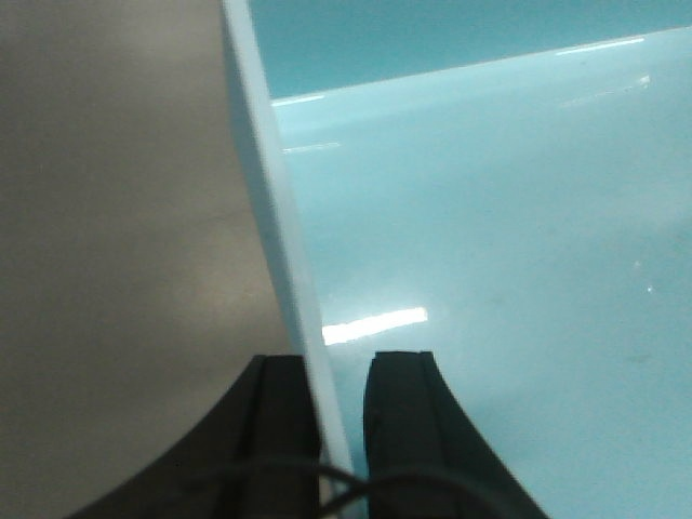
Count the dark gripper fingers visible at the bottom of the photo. There are two dark gripper fingers.
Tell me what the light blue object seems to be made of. It seems to be made of smooth, shiny plastic.
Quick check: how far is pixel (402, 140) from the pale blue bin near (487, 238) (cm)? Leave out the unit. 4.8
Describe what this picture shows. A gripper's two dark fingers are positioned on either side of the thin rim of a glossy light blue container, with a plain grayish-brown surface to the left.
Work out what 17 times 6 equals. 102
